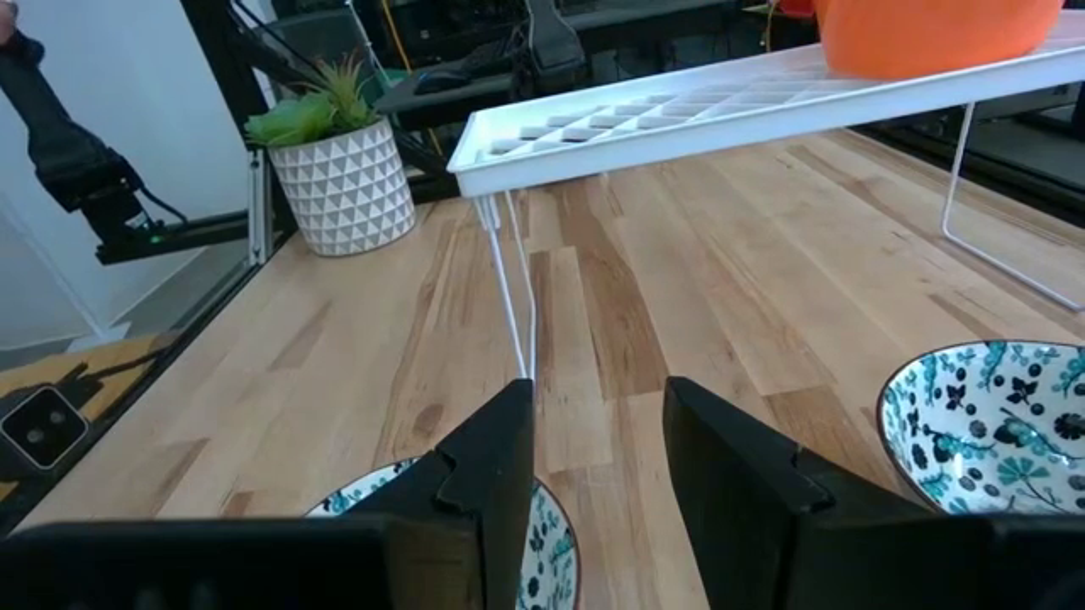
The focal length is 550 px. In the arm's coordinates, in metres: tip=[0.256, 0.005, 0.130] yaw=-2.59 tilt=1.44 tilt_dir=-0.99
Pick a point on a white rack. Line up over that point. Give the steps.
White rack: pixel (638, 136)
Going straight down, the gripper lands: below the picture
Error right in the picture ≈ 0.033 m
Error up in the picture ≈ 0.171 m
Picture right, in the arm's axes = (cos(yaw), sin(yaw)) = (cos(-2.59), sin(-2.59)) = (-0.852, -0.524)
Picture up, in the arm's axes = (-sin(yaw), cos(yaw)) = (0.524, -0.852)
Move = error right × picture right + error up × picture up = 0.033 × (-0.852, -0.524) + 0.171 × (0.524, -0.852) = (0.061, -0.163) m
Goal = tip + move = (0.256, 0.005) + (0.061, -0.163) = (0.317, -0.158) m
Distance to move = √(0.061² + (-0.163)²) = 0.174 m
Lined up already (within 0.02 m)? 0.174 ≥ 0.02, so no
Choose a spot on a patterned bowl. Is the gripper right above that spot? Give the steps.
Patterned bowl: pixel (980, 404)
Going straight down, the gripper lands: below the picture
Error right in the picture ≈ 0.155 m
Error up in the picture ≈ 0.097 m
Picture right, in the arm's axes = (cos(yaw), sin(yaw)) = (cos(-2.59), sin(-2.59)) = (-0.852, -0.524)
Picture up, in the arm's axes = (-sin(yaw), cos(yaw)) = (0.524, -0.852)
Move = error right × picture right + error up × picture up = 0.155 × (-0.852, -0.524) + 0.097 × (0.524, -0.852) = (-0.081, -0.164) m
Goal = tip + move = (0.256, 0.005) + (-0.081, -0.164) = (0.175, -0.159) m
Distance to move = √((-0.081)² + (-0.164)²) = 0.183 m
Lined up (within 0.02 m)? 0.183 ≥ 0.02, so no
